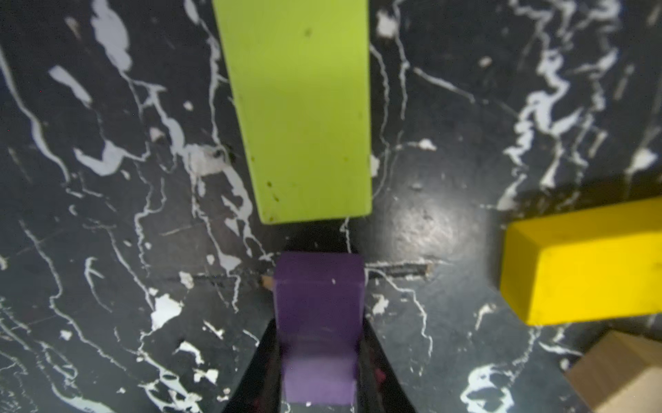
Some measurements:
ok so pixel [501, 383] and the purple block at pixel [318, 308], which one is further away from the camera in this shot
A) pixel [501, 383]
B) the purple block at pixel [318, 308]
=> A) pixel [501, 383]
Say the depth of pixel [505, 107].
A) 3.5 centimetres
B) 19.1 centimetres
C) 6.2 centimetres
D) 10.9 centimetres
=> C) 6.2 centimetres
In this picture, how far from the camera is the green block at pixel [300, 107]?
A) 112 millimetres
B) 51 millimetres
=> B) 51 millimetres
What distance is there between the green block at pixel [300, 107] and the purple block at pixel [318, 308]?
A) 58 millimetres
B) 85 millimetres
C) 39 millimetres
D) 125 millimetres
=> A) 58 millimetres
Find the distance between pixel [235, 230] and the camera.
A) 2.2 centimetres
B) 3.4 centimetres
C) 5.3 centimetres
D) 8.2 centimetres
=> D) 8.2 centimetres
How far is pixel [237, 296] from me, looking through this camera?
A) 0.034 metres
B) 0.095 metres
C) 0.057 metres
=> B) 0.095 metres
